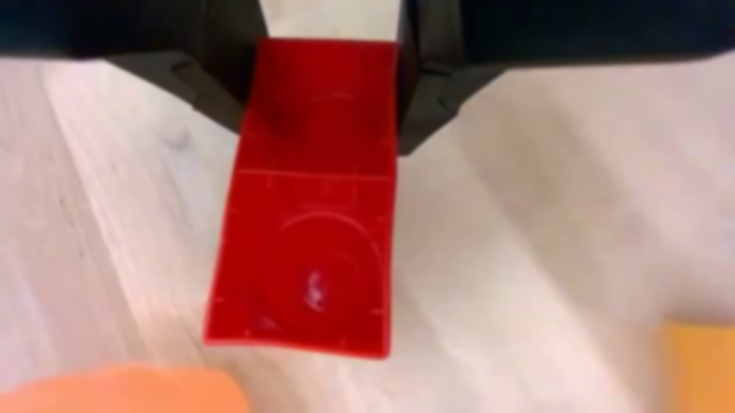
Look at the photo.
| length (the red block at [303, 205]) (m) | 0.06 |
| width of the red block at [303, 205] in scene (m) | 0.03 |
